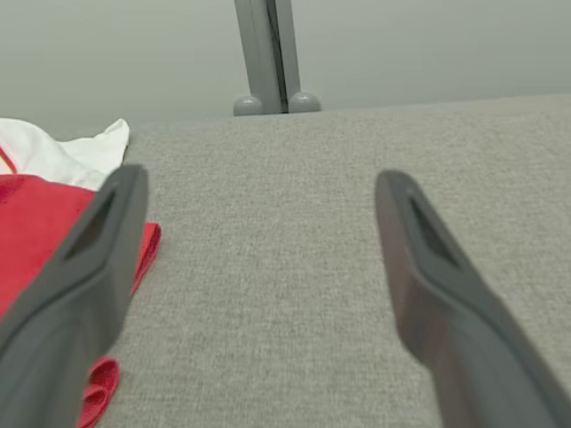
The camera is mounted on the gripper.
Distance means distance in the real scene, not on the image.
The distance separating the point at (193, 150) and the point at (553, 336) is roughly 24.1 cm.
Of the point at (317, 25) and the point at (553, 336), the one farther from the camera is the point at (317, 25).
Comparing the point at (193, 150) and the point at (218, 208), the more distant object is the point at (193, 150).
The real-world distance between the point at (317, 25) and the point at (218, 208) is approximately 39.8 cm.
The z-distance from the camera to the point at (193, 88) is 70.4 cm.
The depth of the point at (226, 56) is 67.4 cm.
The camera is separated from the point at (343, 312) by 24.0 cm.
